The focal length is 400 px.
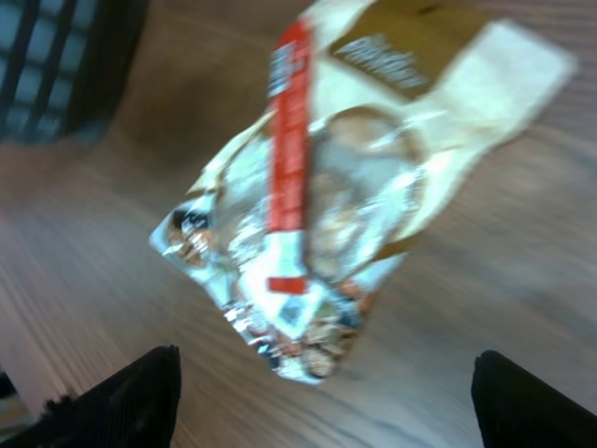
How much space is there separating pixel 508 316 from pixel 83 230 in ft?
1.241

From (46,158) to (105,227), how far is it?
0.139 m

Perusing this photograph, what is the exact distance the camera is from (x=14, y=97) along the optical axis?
0.316m

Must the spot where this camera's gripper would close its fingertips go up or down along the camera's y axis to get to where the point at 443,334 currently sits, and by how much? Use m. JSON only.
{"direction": "down", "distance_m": 0.023}

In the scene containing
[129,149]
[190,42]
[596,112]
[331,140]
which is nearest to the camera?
[596,112]

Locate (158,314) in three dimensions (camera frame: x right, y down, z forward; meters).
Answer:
(-0.112, 0.073, 0.336)

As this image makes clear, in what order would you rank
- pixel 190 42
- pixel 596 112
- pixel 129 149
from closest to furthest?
pixel 596 112 < pixel 190 42 < pixel 129 149

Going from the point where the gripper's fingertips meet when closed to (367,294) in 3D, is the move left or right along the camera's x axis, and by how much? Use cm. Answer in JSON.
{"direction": "right", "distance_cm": 3.1}

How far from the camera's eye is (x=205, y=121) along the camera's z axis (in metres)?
0.317

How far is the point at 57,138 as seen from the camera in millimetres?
361

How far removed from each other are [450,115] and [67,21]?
0.302 metres

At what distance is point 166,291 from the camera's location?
0.331 metres

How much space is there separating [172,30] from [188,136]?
3.83 inches

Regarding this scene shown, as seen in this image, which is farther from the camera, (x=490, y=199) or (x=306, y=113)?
(x=306, y=113)

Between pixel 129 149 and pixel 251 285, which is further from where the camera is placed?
pixel 129 149

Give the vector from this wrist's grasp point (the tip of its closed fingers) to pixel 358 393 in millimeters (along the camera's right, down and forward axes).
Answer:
(28, 64, 136)

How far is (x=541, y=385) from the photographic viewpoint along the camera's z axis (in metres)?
0.070

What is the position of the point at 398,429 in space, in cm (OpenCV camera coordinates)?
(5.5, 11.3, 21.6)

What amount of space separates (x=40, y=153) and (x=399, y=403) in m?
0.455

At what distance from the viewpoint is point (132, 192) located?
36.4 centimetres

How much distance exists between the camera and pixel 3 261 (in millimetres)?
501

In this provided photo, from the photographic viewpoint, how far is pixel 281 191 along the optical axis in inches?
8.96

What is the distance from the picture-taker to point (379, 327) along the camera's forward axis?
0.226 metres

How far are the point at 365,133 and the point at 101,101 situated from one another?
275 mm

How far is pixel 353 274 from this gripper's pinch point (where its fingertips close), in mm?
125

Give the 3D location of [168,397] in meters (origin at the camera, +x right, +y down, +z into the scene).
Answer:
(-0.029, 0.038, 0.092)

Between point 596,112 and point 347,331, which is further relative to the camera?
point 347,331
